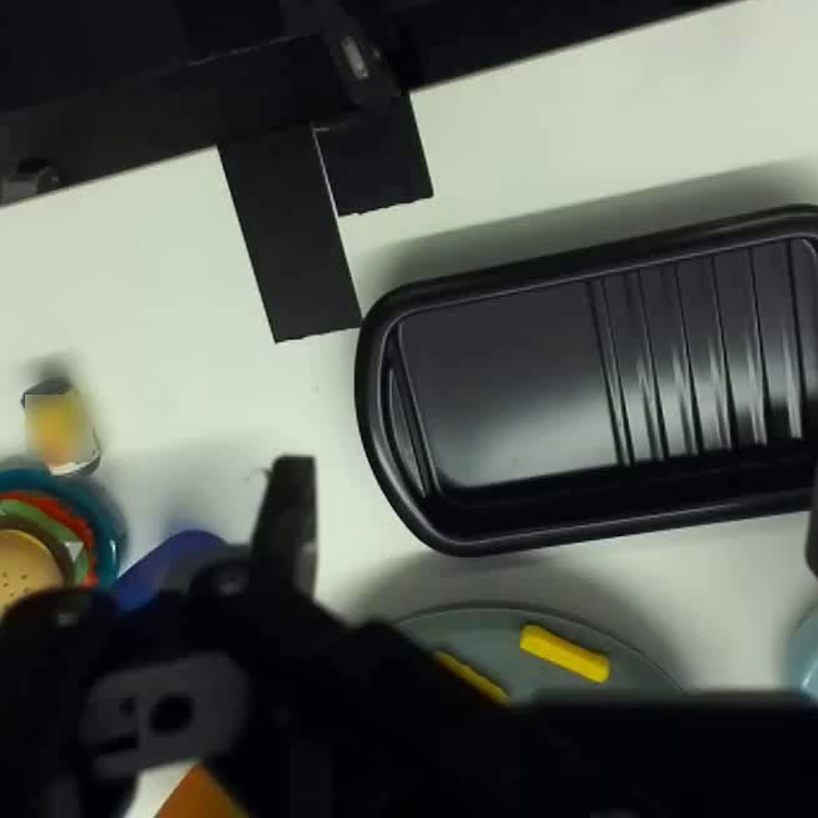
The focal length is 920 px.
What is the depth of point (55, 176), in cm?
133.0
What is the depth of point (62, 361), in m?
0.524
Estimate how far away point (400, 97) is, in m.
0.446
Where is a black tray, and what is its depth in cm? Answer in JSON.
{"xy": [615, 387], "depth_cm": 47.9}
